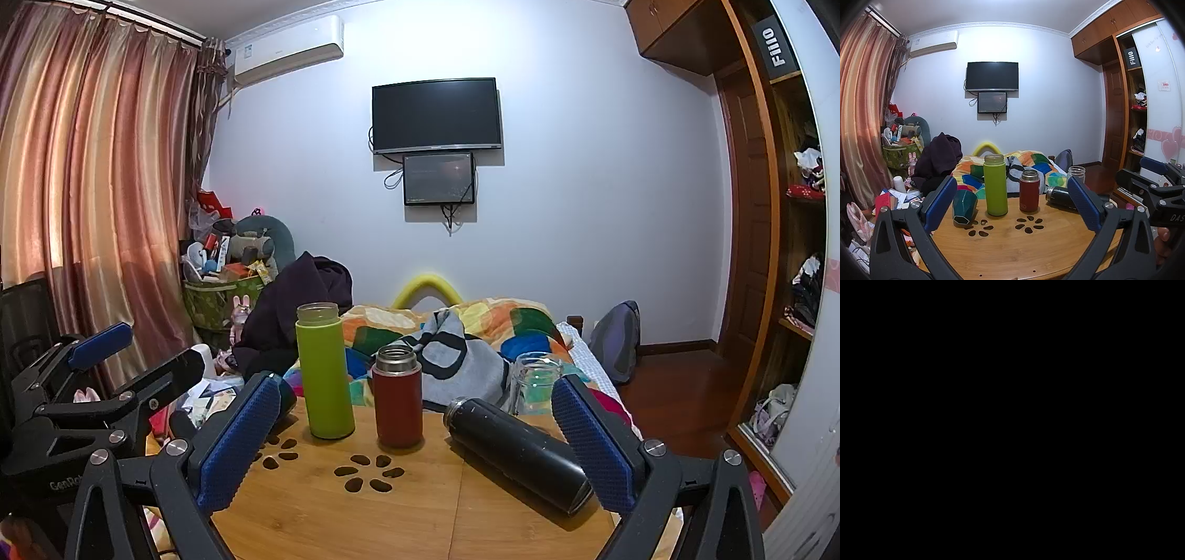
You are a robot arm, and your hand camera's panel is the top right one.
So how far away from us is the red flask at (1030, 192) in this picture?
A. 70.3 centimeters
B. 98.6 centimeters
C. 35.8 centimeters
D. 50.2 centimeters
C.

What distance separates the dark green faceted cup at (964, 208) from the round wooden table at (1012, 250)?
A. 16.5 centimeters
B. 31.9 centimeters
A.

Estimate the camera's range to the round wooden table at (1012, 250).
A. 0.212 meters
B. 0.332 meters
A.

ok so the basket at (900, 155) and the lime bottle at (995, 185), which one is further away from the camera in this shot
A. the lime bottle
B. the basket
B.

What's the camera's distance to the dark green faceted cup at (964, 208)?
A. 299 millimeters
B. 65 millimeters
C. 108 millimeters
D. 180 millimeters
A.

